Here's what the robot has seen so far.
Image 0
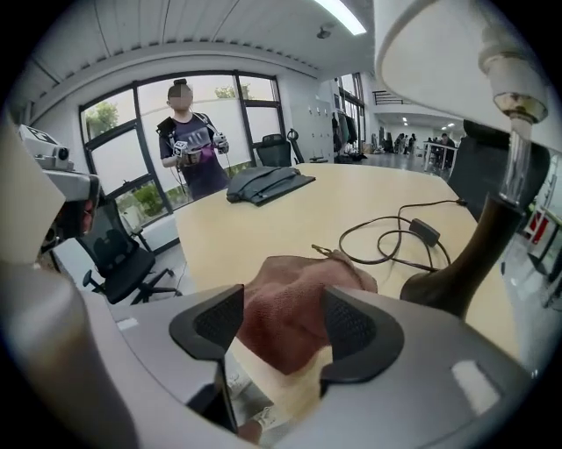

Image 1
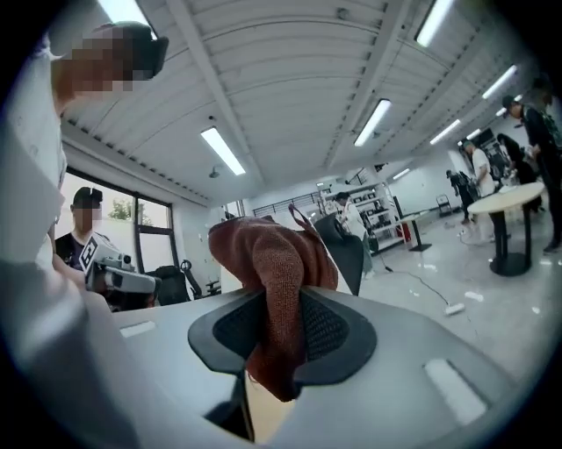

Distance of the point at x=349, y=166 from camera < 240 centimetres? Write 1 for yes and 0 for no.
0

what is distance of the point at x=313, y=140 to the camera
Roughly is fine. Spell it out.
two hundred fifty-seven centimetres

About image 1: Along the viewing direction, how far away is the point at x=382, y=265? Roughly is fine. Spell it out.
two hundred twenty-eight centimetres

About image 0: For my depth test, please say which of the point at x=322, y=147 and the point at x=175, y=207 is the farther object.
the point at x=322, y=147

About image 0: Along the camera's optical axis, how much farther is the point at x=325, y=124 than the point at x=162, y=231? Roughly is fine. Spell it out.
seventy-eight centimetres

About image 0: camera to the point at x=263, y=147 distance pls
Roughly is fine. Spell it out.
one hundred eighty-four centimetres

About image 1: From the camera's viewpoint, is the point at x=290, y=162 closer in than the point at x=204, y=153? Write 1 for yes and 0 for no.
0

